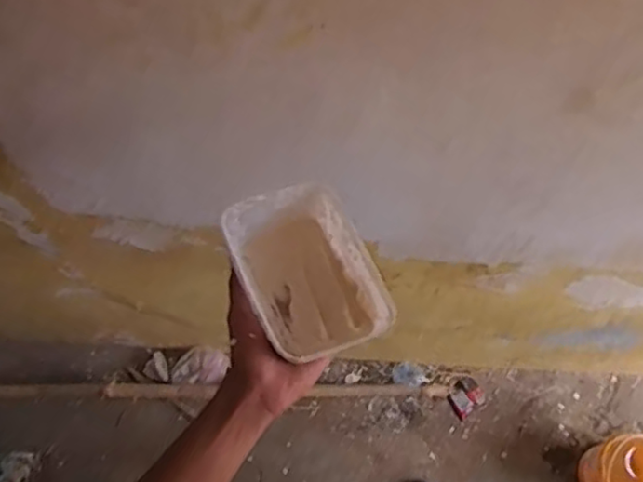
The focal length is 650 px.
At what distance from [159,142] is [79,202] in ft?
0.660

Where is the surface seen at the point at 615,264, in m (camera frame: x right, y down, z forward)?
(0.473, 0.038, 1.040)

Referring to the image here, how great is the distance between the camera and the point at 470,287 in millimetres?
1150

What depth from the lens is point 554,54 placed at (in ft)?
1.926

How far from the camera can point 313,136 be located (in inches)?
29.57

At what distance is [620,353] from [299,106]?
114.4cm

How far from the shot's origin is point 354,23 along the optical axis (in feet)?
1.868

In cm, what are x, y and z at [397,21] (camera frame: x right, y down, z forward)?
(6.6, -18.9, 56.2)

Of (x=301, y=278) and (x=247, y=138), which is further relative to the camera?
(x=247, y=138)

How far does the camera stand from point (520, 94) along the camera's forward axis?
0.647m

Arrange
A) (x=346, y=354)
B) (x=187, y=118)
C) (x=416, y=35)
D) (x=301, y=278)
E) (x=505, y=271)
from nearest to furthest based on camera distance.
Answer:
(x=416, y=35) → (x=301, y=278) → (x=187, y=118) → (x=505, y=271) → (x=346, y=354)

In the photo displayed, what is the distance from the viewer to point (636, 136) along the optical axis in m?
0.703

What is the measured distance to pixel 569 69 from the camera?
60.8cm

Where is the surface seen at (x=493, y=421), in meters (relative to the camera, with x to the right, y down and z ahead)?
(0.428, 0.449, 1.613)

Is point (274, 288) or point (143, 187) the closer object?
point (274, 288)

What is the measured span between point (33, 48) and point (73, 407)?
3.907 ft

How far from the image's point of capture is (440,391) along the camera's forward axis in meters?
1.630

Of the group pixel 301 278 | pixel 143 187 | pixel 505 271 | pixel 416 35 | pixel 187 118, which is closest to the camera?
pixel 416 35

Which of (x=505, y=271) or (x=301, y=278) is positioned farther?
(x=505, y=271)

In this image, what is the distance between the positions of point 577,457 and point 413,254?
891 mm

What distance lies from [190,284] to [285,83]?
738mm

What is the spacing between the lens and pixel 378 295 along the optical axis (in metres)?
0.594

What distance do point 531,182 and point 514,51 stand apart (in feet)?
0.847
